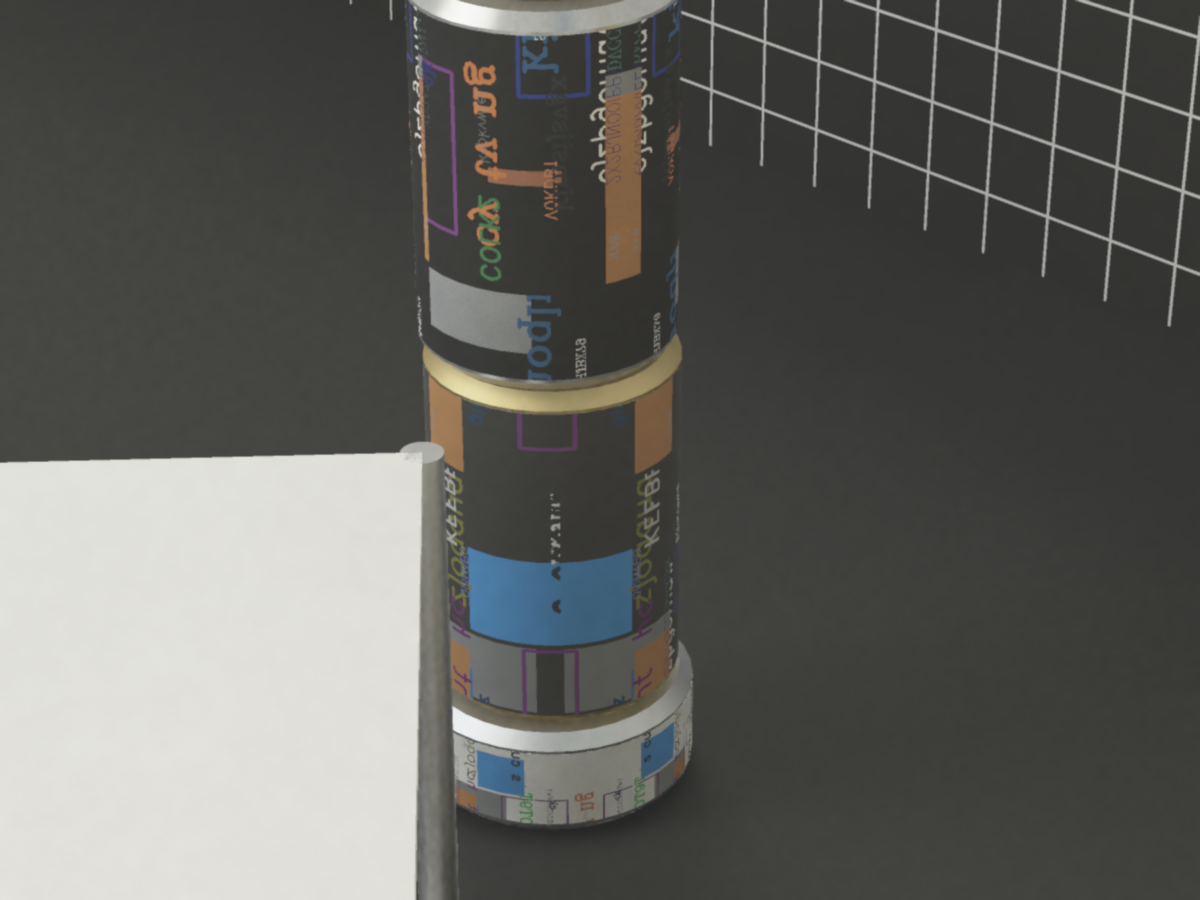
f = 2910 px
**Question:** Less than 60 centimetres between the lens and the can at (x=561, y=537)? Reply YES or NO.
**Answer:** NO

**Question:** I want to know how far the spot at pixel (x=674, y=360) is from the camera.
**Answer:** 82 centimetres

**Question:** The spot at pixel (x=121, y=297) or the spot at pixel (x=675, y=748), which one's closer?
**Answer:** the spot at pixel (x=675, y=748)

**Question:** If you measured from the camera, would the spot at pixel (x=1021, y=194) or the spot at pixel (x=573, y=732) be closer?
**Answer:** the spot at pixel (x=573, y=732)

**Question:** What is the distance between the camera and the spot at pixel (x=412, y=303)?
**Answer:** 118 centimetres

